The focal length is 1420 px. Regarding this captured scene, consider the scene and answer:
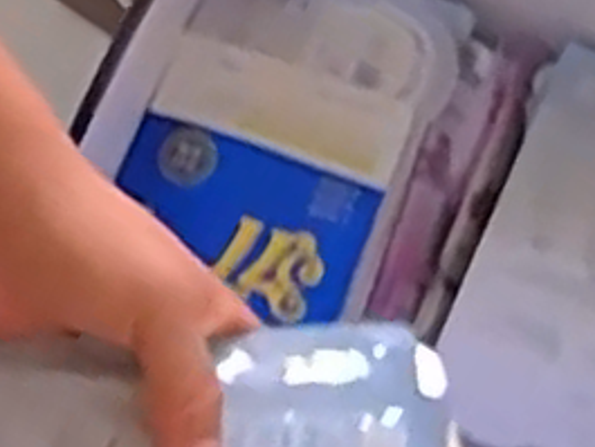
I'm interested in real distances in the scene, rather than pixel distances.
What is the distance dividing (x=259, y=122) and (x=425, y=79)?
78mm

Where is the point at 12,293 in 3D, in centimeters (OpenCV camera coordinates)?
(-8.5, 2.1, 42.7)

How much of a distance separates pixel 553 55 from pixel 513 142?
5.1 centimetres

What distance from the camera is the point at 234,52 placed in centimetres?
64.8

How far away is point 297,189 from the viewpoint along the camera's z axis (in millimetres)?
629

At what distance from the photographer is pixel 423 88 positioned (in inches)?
25.31

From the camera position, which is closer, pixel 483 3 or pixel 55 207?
pixel 55 207

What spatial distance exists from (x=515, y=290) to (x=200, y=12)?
0.195 metres

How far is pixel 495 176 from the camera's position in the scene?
25.13 inches

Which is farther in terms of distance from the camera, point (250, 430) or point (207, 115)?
point (207, 115)

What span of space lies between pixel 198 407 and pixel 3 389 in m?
0.064

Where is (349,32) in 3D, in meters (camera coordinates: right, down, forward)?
(0.024, -0.088, 0.658)

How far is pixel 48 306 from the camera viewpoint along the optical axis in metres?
0.425

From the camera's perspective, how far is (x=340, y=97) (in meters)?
0.640

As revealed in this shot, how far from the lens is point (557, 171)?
63.3cm

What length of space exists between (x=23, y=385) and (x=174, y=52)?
24.9 centimetres

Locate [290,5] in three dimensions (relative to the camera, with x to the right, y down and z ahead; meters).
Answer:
(-0.003, -0.101, 0.664)

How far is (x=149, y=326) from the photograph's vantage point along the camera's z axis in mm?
419

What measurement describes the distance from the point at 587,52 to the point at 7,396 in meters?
0.337

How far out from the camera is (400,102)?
0.638 meters

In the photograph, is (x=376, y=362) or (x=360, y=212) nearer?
(x=376, y=362)
